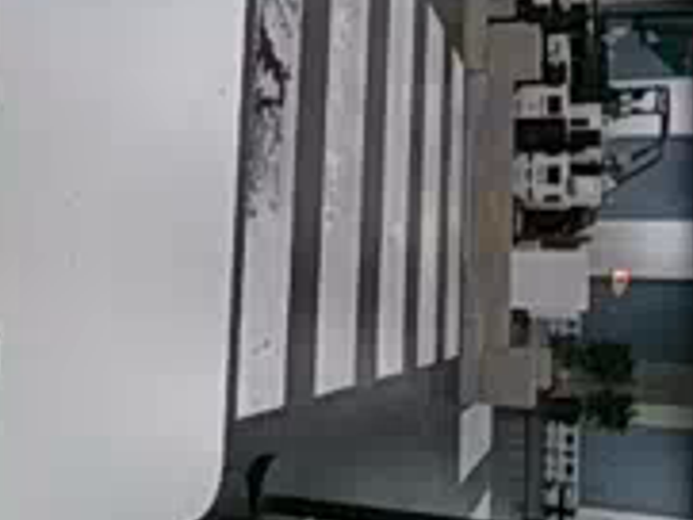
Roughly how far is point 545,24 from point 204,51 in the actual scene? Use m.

About 8.36 m.

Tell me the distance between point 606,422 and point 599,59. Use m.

Roughly 7.37 m.

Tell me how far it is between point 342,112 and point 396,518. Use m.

I get 1.66 m.

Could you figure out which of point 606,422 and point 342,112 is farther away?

Point 606,422 sits farther back.

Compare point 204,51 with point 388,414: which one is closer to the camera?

Point 204,51, it seems.

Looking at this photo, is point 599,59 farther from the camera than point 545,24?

Yes.

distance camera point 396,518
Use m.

About 2.64 m from the camera.

